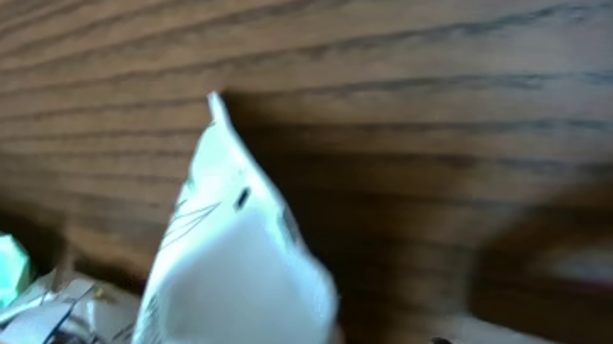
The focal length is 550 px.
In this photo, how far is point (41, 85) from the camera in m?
0.163

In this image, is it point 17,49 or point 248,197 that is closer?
point 248,197

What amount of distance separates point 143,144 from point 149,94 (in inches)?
0.59

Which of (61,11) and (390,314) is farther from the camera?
(61,11)

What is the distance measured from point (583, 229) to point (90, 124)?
0.414 feet

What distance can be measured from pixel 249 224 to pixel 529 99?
0.053 m

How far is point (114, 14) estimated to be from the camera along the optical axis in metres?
0.138

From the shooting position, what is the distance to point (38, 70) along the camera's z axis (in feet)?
0.530

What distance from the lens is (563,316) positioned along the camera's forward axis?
10.0 cm

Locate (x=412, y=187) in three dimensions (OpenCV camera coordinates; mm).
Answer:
(20, 3, 108)

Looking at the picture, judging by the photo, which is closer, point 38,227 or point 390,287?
point 390,287

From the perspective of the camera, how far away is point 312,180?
0.393 ft

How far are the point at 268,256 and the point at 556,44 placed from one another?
6.0 cm

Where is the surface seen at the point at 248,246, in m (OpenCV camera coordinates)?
(-0.011, 0.014, 0.103)

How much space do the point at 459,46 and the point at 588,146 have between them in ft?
0.085

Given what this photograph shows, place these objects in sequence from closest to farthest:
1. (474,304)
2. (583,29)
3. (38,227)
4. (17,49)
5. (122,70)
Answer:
(583,29), (474,304), (122,70), (17,49), (38,227)

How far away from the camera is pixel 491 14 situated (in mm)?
92

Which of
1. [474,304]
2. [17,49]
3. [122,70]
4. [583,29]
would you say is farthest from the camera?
[17,49]

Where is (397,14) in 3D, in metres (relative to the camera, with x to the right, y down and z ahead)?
(0.016, -0.028, 0.100)

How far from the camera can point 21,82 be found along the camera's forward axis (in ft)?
0.552

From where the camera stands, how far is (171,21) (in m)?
0.128

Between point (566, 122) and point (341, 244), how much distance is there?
5.1 centimetres

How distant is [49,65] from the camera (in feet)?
0.518
